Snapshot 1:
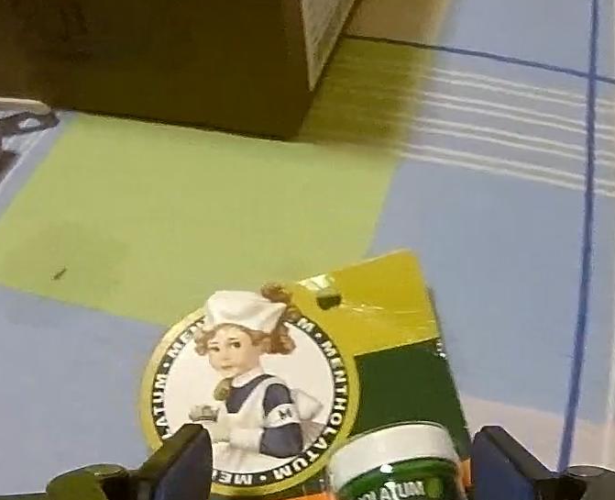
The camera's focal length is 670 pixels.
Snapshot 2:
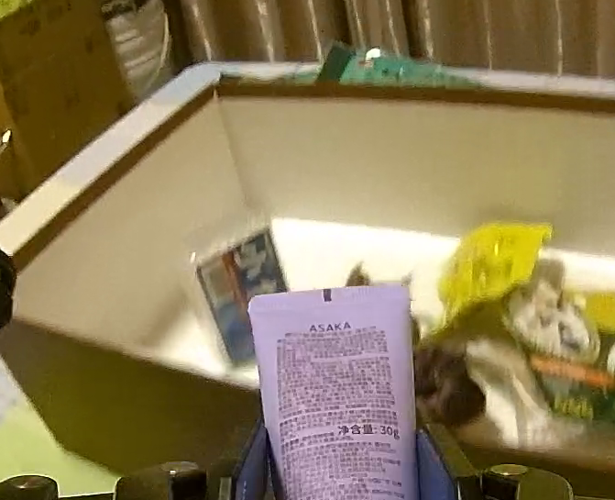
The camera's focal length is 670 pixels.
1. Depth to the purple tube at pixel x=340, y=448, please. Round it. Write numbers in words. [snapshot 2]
twelve centimetres
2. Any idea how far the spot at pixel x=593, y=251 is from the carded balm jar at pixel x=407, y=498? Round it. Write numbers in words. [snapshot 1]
twelve centimetres
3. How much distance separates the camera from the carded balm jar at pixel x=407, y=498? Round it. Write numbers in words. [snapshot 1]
fifteen centimetres
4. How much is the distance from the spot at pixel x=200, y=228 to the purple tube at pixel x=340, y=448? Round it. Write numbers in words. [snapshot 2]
thirty-six centimetres
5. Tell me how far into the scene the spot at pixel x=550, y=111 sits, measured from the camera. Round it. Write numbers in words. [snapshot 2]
thirty-seven centimetres
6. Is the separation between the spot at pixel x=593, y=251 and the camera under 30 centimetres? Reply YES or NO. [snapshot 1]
YES
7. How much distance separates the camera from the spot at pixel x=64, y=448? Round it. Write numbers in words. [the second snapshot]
thirty-seven centimetres
